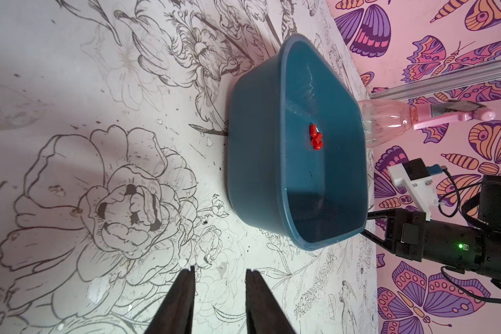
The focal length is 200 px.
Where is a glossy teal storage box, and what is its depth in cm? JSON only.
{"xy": [298, 191], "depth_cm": 26.7}
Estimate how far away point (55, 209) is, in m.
0.105
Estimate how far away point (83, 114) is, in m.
0.116
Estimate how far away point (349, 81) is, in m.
0.517
